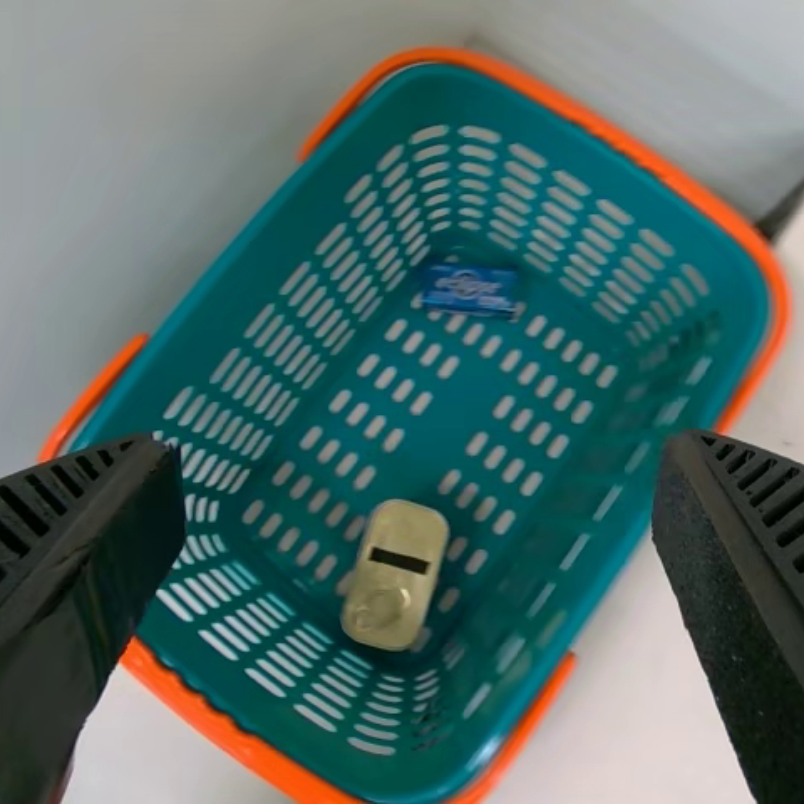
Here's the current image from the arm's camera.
**Question:** i wonder if the gold tin at [396, 577] is wider than 100 millimeters
**Answer:** nope

**Question:** Estimate how far from the lens the basket at [288, 235] is. Report lengths in millimeters. Digits only.
**Answer:** 369

**Question:** Please estimate the real-world length of the gold tin at [396, 577], taking its longest visible dimension. Report lengths in millimeters. Digits only.
**Answer:** 100

**Question:** I want to know how far the gold tin at [396, 577] is from the camera. Report lengths in millimeters. Digits only.
**Answer:** 456

